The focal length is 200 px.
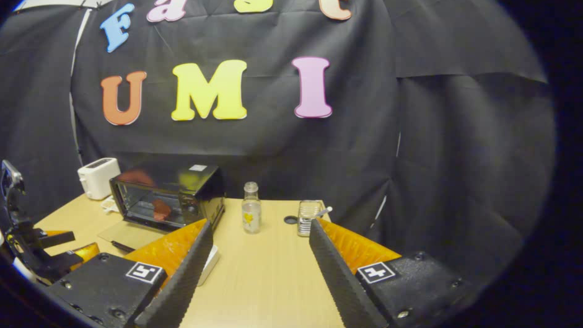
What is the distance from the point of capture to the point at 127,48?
1.882 feet

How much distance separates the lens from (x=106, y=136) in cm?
73.1

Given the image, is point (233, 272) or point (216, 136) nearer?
point (233, 272)

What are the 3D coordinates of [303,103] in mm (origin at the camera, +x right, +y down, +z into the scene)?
(58, -285, 797)

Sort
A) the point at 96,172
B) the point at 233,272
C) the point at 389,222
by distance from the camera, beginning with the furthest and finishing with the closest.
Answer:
the point at 389,222, the point at 96,172, the point at 233,272

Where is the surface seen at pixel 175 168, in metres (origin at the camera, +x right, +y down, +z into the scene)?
(-0.411, 0.025, 0.621)

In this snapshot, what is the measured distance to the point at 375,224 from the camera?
3.302 ft

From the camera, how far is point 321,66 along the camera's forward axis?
2.468 feet

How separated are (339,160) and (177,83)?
33.34 inches

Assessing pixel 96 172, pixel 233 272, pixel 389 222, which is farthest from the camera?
pixel 389 222

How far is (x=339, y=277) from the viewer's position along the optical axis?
0.284ft

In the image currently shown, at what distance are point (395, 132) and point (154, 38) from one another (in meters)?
1.30

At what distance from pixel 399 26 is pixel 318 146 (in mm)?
809

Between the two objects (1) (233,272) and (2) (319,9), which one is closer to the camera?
(1) (233,272)

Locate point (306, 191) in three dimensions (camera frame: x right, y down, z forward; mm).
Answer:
(72, 145, 925)

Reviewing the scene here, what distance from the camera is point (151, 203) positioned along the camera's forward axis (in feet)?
1.87

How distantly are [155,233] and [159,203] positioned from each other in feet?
0.41

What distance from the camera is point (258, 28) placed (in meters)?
0.69

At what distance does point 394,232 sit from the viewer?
2.778 feet

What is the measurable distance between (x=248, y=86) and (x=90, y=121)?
984mm

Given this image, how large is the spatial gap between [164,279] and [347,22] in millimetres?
1082

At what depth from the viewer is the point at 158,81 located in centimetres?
69.3
